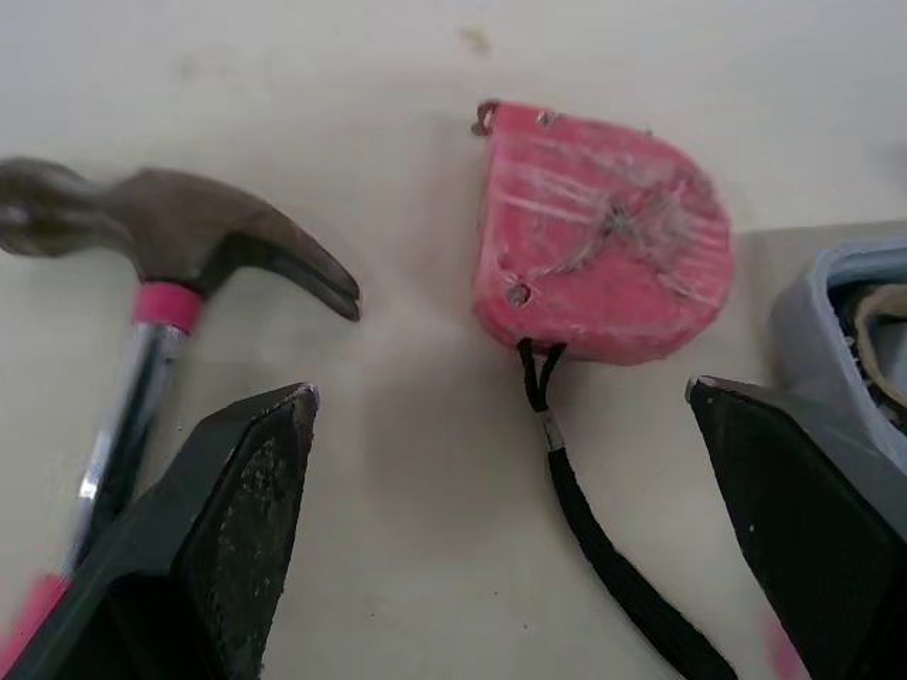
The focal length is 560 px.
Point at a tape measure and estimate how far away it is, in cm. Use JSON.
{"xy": [603, 241], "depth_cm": 12.1}
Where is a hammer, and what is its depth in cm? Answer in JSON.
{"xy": [186, 241], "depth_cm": 10.6}
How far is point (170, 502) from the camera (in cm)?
6.1
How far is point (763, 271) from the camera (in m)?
0.14
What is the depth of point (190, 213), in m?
0.11
